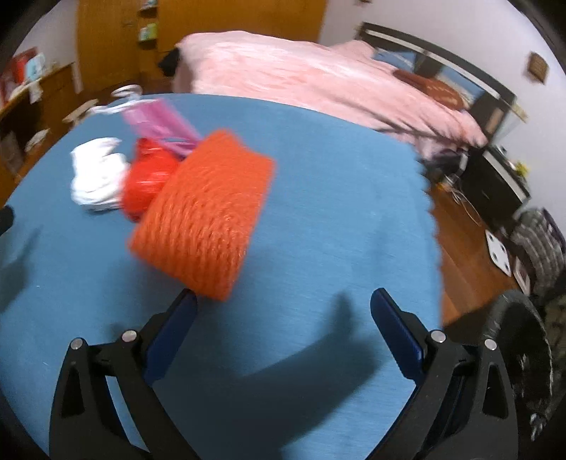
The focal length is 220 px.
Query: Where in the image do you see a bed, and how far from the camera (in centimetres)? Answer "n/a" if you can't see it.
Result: (318, 78), 45.4 centimeters
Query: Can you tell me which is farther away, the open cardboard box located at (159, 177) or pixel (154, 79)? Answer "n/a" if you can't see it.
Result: n/a
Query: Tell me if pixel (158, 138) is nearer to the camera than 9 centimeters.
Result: No
